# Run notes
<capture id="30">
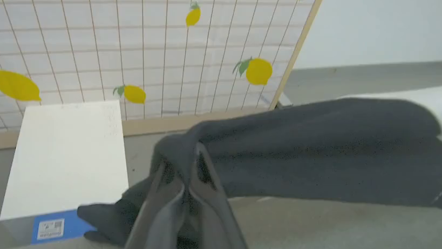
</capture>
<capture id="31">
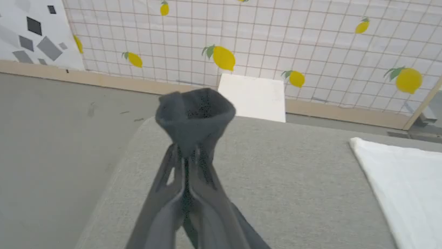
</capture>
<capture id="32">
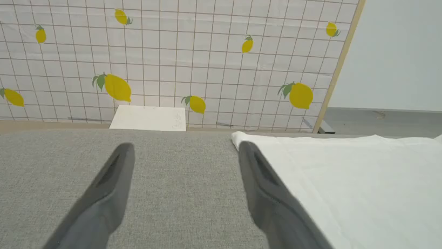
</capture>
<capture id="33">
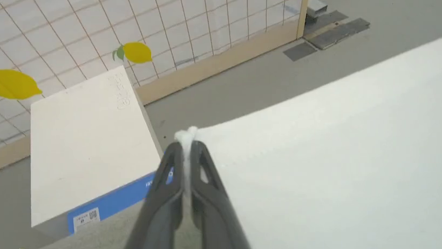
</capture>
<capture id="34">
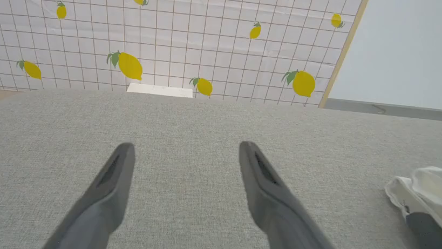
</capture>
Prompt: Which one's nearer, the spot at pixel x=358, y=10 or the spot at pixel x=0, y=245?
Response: the spot at pixel x=0, y=245

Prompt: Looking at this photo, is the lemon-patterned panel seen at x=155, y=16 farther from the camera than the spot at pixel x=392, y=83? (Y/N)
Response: N

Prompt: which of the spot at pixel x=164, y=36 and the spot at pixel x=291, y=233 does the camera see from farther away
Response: the spot at pixel x=164, y=36

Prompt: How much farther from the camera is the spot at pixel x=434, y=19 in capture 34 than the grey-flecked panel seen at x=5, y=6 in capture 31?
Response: 19.9 centimeters

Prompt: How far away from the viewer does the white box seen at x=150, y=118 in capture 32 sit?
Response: approx. 80.0 centimeters

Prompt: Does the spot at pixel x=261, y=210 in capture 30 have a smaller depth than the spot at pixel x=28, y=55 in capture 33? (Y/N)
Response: Y

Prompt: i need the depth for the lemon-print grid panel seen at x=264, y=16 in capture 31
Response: approx. 85.0 centimeters

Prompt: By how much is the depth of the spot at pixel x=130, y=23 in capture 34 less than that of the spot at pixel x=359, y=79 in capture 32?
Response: 34.3 centimeters

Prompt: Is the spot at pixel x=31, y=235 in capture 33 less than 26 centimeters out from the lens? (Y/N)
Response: N

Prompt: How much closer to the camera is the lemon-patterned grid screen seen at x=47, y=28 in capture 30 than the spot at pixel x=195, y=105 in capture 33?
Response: 20.5 centimeters

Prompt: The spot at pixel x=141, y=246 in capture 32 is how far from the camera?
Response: approx. 20.1 centimeters

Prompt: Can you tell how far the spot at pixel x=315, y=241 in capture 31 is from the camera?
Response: approx. 34.4 centimeters

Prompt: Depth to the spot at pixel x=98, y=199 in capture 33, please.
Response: approx. 38.3 centimeters

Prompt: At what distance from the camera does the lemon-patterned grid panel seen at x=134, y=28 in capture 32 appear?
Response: approx. 72.5 centimeters

